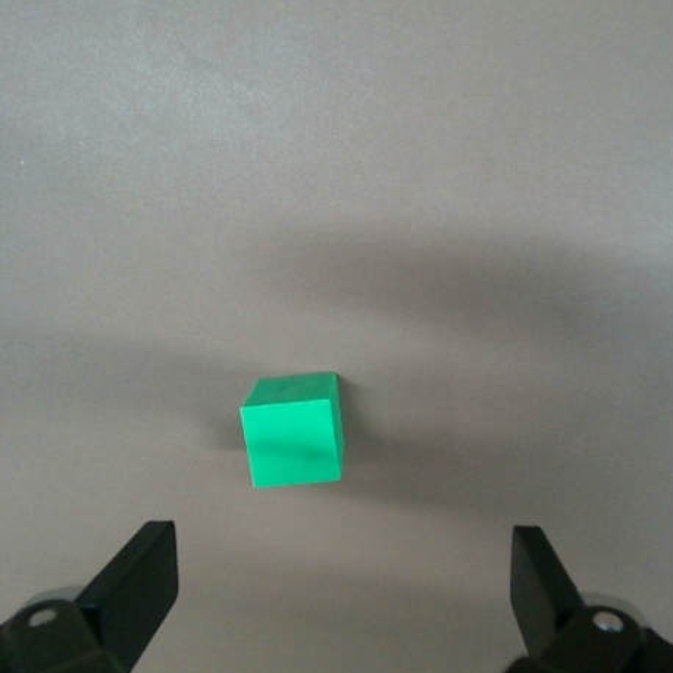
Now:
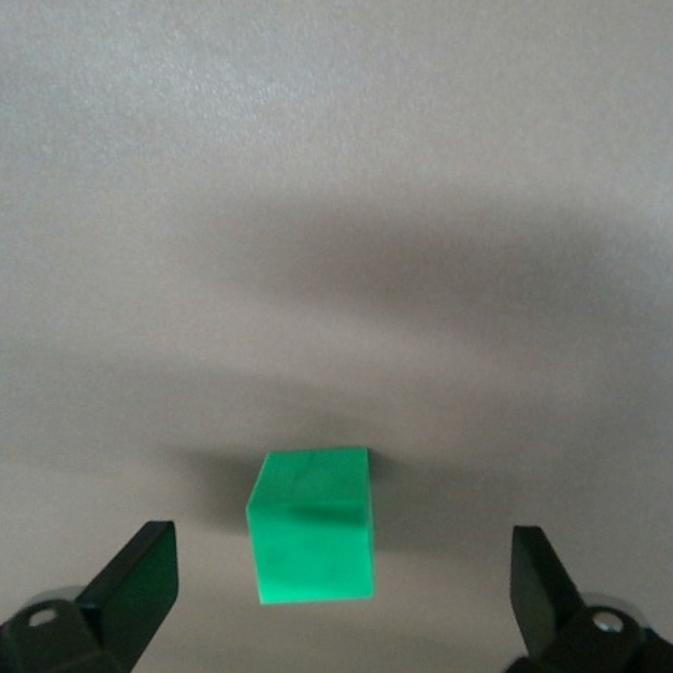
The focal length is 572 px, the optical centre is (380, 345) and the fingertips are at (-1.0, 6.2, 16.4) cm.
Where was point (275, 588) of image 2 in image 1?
[264, 474]
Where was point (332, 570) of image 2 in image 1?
[308, 457]
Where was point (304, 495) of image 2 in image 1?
[286, 399]
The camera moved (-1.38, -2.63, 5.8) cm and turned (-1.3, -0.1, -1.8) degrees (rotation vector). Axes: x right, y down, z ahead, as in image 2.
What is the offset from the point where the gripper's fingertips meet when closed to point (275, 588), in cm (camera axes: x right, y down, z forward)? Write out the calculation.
Same point in image 1: (264, 474)
Lens distortion: small
Corrected for the turn = (264, 474) rotated by (1.3, 0.1, 1.8) degrees = (262, 457)
Shift in y = 457 - 588 = -131 px
Pixels from centre = 457 - 345 = 112 px
Depth = (focal length * move down - pixels from centre * move ahead) / shift = (572 * (-2.63) - 112 * 5.8) / (-131) = (-1504.36 - 649.6) / (-131) = -2153.96 / (-131) = 16.4 cm
Right of the camera = (x - centre x) * depth / focal length = (275 - 380) * 16.4 / 572 = -3.0 cm
Down from the camera = (y - centre y) * depth / focal length = (588 - 345) * 16.4 / 572 = 7.0 cm
From the fingertips = (right, down, depth) - fingertips = (-3.0, 7.0, 16.4) - (-1.0, 6.2, 16.4) = (-2.0, 0.8, 0.0) cm
Between the fingers? maybe
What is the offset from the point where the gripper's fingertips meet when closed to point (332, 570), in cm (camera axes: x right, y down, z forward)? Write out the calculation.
Same point in image 1: (308, 457)
Lens distortion: small
Corrected for the turn = (308, 457) rotated by (1.3, 0.1, 1.8) degrees = (306, 441)
Shift in y = 441 - 570 = -129 px
Pixels from centre = 441 - 345 = 96 px
Depth = (focal length * move down - pixels from centre * move ahead) / shift = (572 * (-2.63) - 96 * 5.8) / (-129) = (-1504.36 - 556.8) / (-129) = -2061.16 / (-129) = 16.0 cm
Right of the camera = (x - centre x) * depth / focal length = (332 - 380) * 16.0 / 572 = -1.3 cm
Down from the camera = (y - centre y) * depth / focal length = (570 - 345) * 16.0 / 572 = 6.3 cm
From the fingertips = (right, down, depth) - fingertips = (-1.3, 6.3, 16.0) - (-1.0, 6.2, 16.4) = (-0.3, 0.1, -0.4) cm
Between the fingers? yes
